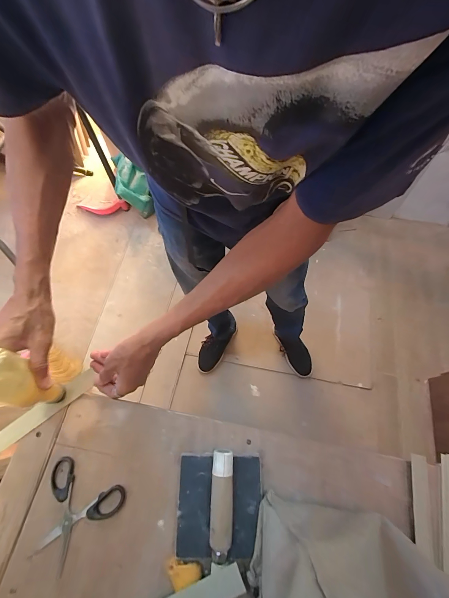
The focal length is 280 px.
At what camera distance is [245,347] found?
135.6 centimetres

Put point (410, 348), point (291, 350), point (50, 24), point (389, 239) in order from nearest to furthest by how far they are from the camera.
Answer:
point (50, 24) < point (291, 350) < point (410, 348) < point (389, 239)

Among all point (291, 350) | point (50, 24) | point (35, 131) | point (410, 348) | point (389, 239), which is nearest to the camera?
point (50, 24)

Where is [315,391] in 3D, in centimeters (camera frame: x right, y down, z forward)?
(42.9, 43.4, 131.5)

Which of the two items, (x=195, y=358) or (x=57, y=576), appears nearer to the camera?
(x=57, y=576)

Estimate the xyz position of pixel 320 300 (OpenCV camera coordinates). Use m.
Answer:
(0.505, 0.007, 1.473)

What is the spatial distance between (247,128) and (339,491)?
0.477m

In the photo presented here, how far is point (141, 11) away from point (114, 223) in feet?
4.994

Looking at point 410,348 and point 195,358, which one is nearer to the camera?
point 195,358

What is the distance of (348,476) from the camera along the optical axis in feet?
1.380

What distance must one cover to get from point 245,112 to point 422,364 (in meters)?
1.638

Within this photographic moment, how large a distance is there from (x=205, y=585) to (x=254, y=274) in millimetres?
386

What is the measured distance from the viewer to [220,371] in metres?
1.274

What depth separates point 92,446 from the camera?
0.419m

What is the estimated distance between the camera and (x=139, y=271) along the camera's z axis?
150.9 cm

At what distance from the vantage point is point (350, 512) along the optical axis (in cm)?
37.3

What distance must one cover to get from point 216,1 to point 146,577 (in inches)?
22.17

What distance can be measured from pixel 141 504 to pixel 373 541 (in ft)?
0.986

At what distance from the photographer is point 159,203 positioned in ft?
1.805

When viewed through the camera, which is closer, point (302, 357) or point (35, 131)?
point (35, 131)

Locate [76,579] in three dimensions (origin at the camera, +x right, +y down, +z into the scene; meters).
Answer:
(-0.190, 0.361, 0.359)

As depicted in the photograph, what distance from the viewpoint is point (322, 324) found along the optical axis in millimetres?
1439

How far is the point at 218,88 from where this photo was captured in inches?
7.74
